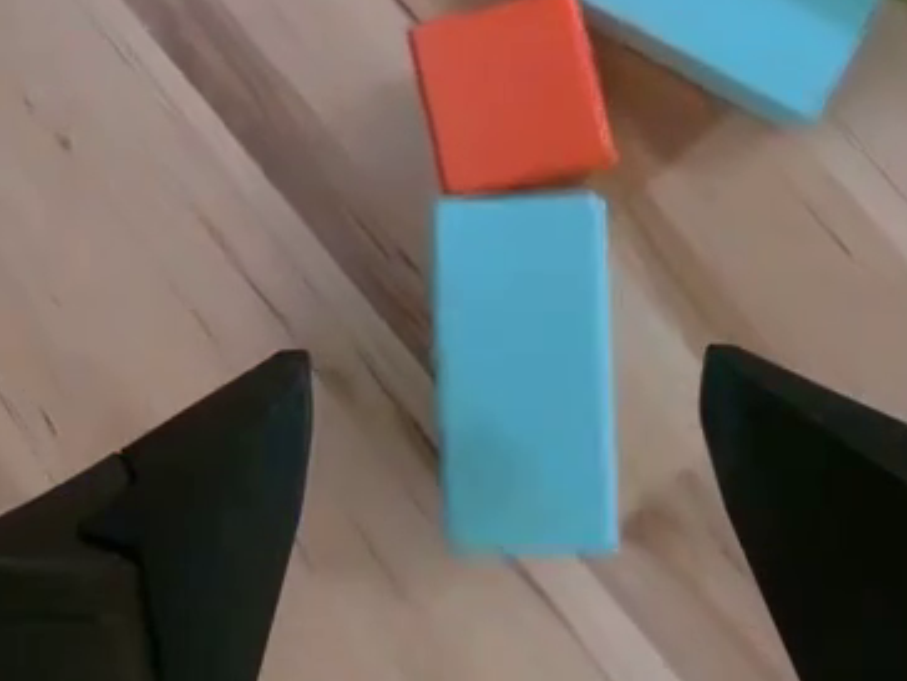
### Is the gripper's alignment error with respect to the red cube at (504, 88) more than 20mm? Write 1 for yes and 0 for no.
1

### Tell me whether the red cube at (504, 88) needs to go down or up in the image to reach the light blue bar.
down

